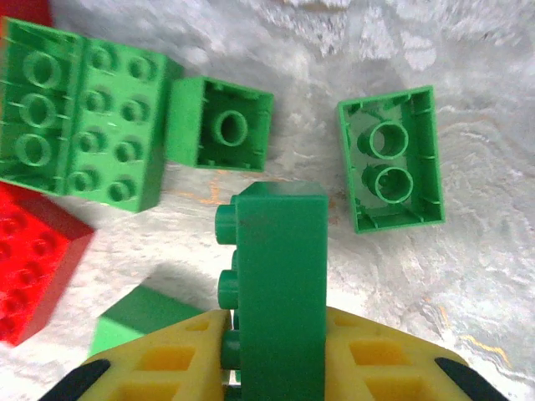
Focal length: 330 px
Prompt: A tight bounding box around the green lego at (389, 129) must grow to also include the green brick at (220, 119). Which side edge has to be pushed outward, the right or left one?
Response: left

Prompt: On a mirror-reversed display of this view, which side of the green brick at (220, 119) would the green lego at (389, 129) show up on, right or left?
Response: left

